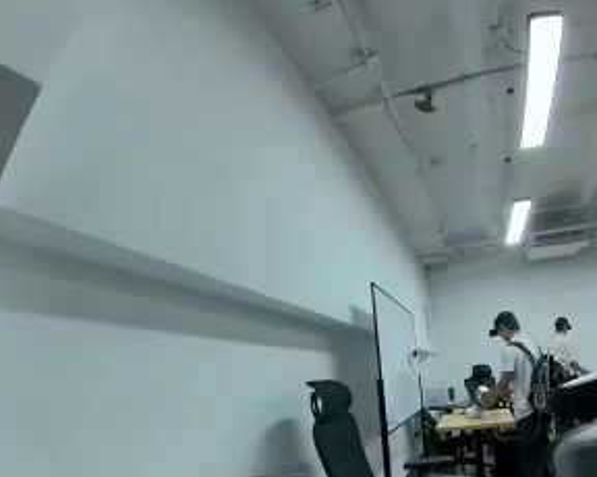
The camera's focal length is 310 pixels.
From where the camera is, is pixel (309, 463) the more distant one compared to pixel (386, 79)?
Answer:
no
Estimate how far from the lens pixel (533, 237) is. Don't use digits.
Answer:
three hundred ninety-nine centimetres
Compare pixel (289, 449) with pixel (322, 189): which one is closer to the camera?
Answer:
pixel (289, 449)
how far away is pixel (355, 218) from the camera in this shot
Don't use digits.
Answer:
two hundred twenty-eight centimetres
What is the distance between the camera and pixel (432, 380)? Don't use digits.
Answer:
three hundred eighty-five centimetres
